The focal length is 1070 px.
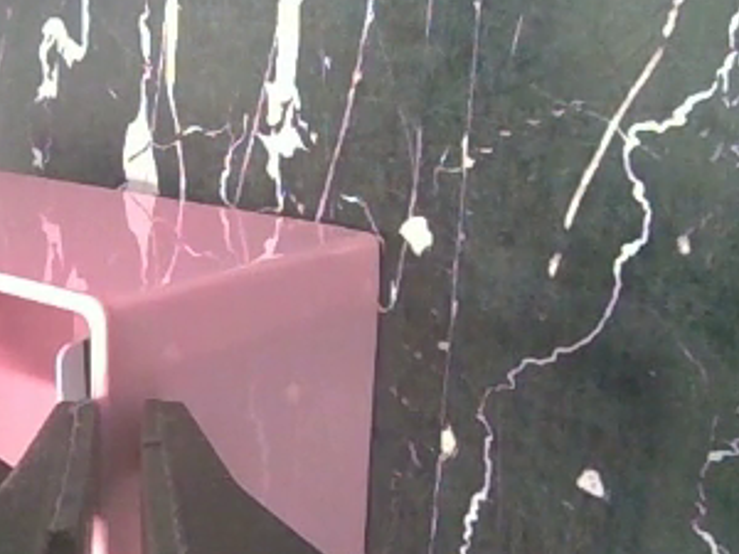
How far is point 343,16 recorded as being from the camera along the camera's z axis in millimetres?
192

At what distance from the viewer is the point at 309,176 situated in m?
0.203

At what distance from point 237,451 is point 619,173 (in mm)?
70

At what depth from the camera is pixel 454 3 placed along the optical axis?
0.176 metres

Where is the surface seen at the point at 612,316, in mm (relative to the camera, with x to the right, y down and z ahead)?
(34, 6, 166)

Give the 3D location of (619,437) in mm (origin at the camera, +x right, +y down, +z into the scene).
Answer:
(36, 24, 168)

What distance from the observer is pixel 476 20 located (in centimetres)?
17.4

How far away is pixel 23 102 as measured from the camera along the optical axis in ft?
0.886

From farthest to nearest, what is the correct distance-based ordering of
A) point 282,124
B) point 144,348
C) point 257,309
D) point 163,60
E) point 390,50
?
point 163,60 > point 282,124 > point 390,50 > point 257,309 > point 144,348

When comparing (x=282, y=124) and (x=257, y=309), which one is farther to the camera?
(x=282, y=124)

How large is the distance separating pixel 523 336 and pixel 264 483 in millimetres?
48

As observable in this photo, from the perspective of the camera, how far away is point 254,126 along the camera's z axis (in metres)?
0.212

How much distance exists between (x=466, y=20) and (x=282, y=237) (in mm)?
47

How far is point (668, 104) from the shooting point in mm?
156

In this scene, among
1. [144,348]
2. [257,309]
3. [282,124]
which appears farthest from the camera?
[282,124]

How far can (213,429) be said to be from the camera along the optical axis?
0.162 m

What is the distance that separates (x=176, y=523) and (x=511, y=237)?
3.72 inches

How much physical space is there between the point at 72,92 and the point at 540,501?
147 millimetres

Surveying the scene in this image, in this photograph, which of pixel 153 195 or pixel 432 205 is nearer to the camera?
pixel 432 205

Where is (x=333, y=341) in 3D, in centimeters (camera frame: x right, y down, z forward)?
(-0.7, 1.1, 18.6)

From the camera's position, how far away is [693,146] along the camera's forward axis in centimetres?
15.4

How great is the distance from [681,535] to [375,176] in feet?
0.246

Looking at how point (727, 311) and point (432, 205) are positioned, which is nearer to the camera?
point (727, 311)
